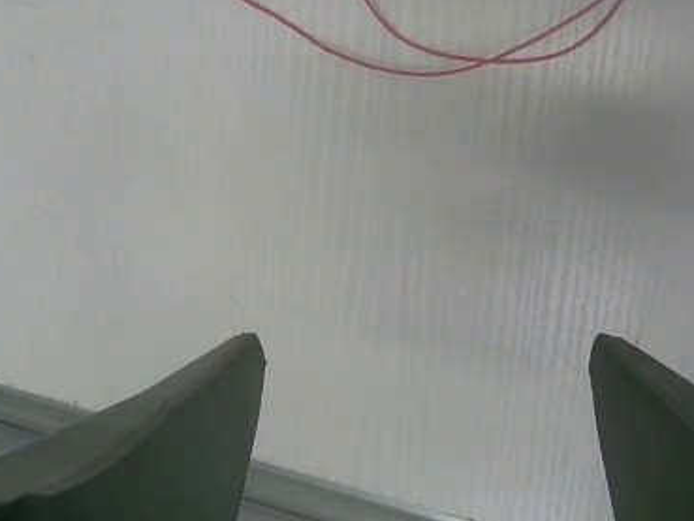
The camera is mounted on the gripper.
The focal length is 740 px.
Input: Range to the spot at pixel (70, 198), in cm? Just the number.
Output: 31.4
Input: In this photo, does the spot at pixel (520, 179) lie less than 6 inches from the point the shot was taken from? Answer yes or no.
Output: no
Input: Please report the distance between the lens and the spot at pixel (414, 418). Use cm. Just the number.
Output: 27.5
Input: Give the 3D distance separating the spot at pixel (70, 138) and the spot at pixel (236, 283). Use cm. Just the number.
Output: 8.9
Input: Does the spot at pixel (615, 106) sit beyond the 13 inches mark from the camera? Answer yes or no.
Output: no
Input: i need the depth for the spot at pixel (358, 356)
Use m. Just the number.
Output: 0.278
